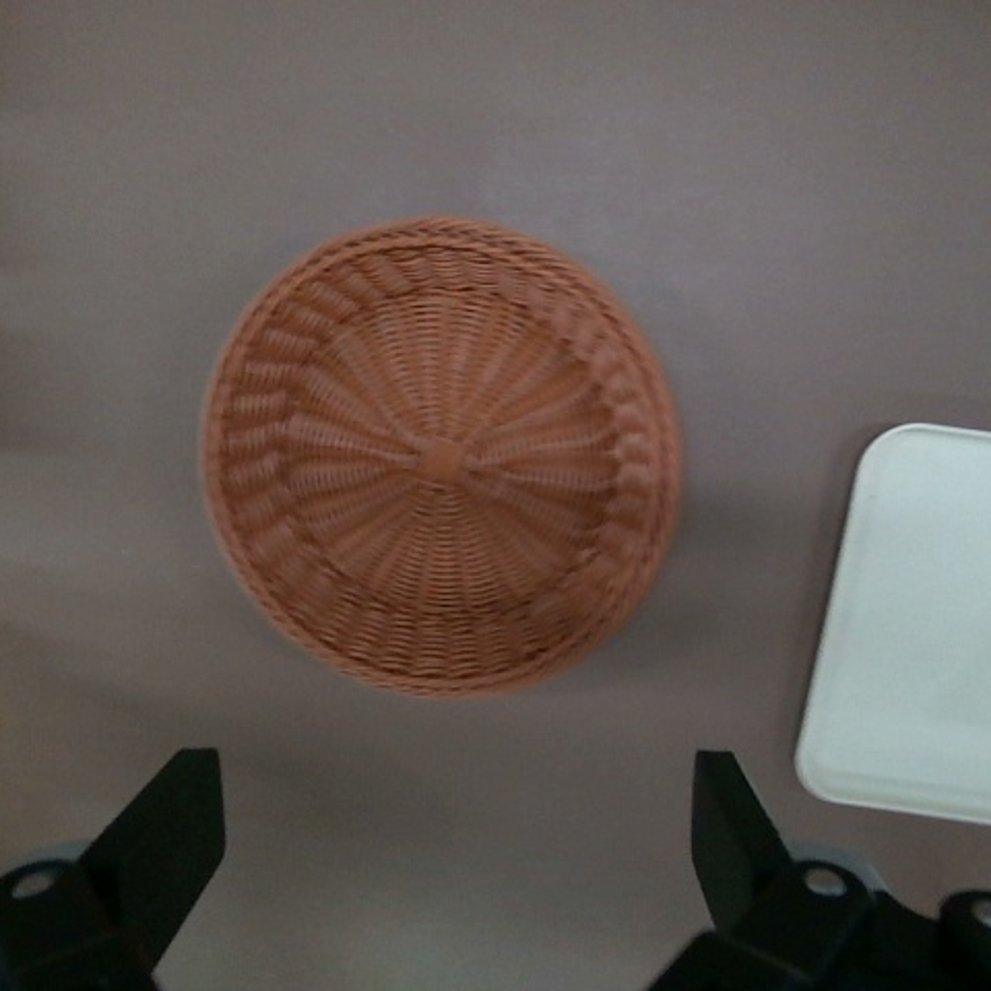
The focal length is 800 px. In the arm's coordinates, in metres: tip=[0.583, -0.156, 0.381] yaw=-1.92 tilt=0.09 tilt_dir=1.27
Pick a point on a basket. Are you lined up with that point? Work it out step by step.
Basket: at (442, 455)
Spot straight below the gripper: (551, 491)
Error right in the picture ≈ -0.071 m
Error up in the picture ≈ 0.023 m
Picture right, in the arm's axes = (cos(yaw), sin(yaw)) = (cos(-1.92), sin(-1.92)) = (-0.342, -0.940)
Picture up, in the arm's axes = (-sin(yaw), cos(yaw)) = (0.940, -0.342)
Move = error right × picture right + error up × picture up = -0.071 × (-0.342, -0.940) + 0.023 × (0.940, -0.342) = (0.046, 0.059) m
Goal = tip + move = (0.583, -0.156) + (0.046, 0.059) = (0.629, -0.097) m
Length of the move = √(0.046² + 0.059²) = 0.075 m
Lined up (within 0.02 m)? 0.075 ≥ 0.02, so no
